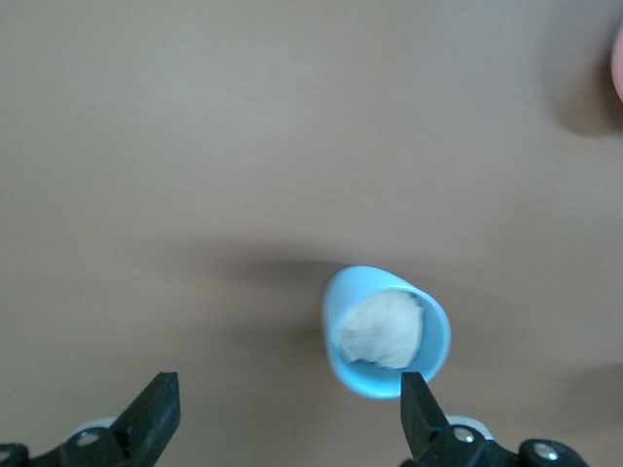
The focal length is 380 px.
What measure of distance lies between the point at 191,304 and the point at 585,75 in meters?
0.41

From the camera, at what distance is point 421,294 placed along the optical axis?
276 millimetres

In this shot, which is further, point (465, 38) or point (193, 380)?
point (193, 380)

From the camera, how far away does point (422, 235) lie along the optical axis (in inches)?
13.63

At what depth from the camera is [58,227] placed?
0.31m

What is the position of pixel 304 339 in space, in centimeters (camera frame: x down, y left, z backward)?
(9.4, 1.0, -35.1)

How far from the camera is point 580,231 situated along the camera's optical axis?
14.30 inches

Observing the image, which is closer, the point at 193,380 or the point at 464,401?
the point at 193,380

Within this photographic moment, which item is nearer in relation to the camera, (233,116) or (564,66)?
(233,116)

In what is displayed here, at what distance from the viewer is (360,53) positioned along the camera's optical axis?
31.2cm

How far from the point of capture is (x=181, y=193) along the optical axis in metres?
0.32

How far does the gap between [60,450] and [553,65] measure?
0.42 metres

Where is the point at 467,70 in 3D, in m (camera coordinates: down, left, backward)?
(-0.145, -0.133, -0.324)

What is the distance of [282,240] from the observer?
1.090ft

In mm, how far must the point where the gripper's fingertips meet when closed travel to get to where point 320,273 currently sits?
180

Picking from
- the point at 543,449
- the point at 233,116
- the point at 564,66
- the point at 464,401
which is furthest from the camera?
the point at 464,401

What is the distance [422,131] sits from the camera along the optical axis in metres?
0.33

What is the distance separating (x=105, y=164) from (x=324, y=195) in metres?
0.18

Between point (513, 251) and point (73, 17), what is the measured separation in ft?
1.38

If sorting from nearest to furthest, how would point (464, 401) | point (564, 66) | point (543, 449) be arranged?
1. point (543, 449)
2. point (564, 66)
3. point (464, 401)

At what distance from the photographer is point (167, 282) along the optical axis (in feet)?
1.07

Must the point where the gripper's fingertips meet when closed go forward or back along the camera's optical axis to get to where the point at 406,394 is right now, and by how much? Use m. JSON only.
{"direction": "back", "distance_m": 0.025}

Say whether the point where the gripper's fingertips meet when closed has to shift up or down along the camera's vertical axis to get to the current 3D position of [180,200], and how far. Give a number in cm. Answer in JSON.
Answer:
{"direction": "up", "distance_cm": 9.3}

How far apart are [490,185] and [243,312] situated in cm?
25.3

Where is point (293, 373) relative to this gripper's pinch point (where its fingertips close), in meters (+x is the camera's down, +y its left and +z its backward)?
(0.066, 0.010, -0.191)

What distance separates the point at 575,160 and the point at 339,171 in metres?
0.22

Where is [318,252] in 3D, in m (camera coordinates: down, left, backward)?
(0.013, -0.004, -0.338)
